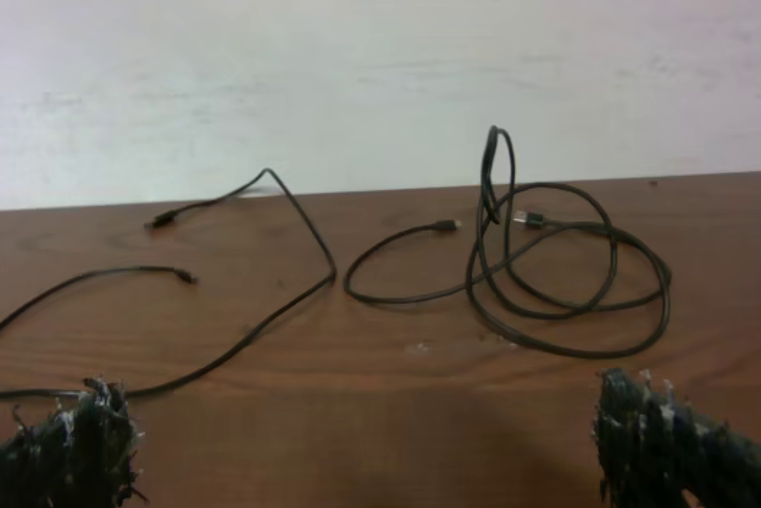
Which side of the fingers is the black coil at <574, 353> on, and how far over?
Right: 15.5 cm.
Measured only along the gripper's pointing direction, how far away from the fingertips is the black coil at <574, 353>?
Roughly 20.1 cm.
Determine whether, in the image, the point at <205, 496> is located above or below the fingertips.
Below.
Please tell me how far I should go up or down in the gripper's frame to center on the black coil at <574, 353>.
Down: 12.8 cm.
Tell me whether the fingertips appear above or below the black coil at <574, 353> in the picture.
Below.
